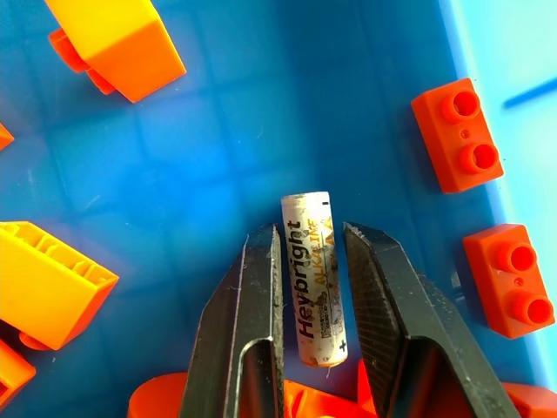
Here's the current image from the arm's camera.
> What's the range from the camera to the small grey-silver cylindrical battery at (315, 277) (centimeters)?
9.2 cm.
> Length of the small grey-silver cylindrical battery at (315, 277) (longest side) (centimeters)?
4.7 cm.
